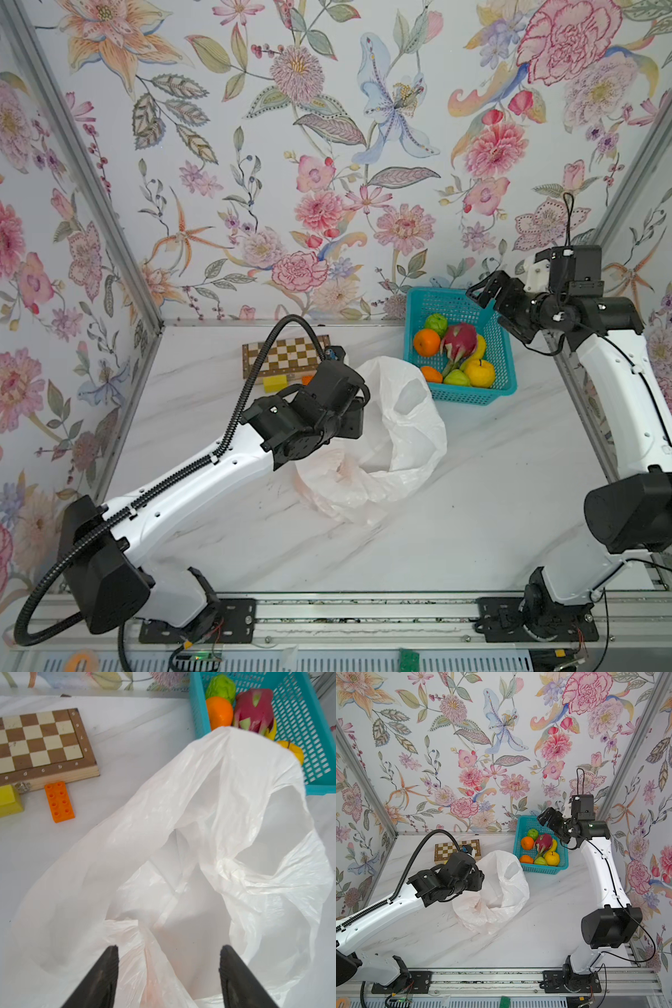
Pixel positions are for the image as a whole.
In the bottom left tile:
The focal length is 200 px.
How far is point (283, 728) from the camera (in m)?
0.454
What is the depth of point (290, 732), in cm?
43.8
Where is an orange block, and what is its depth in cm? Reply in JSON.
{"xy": [59, 802], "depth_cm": 33.0}
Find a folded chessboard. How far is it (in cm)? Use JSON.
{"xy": [1, 755], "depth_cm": 31.2}
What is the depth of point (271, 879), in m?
0.194
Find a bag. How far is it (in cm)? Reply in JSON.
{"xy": [211, 810], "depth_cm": 18.0}
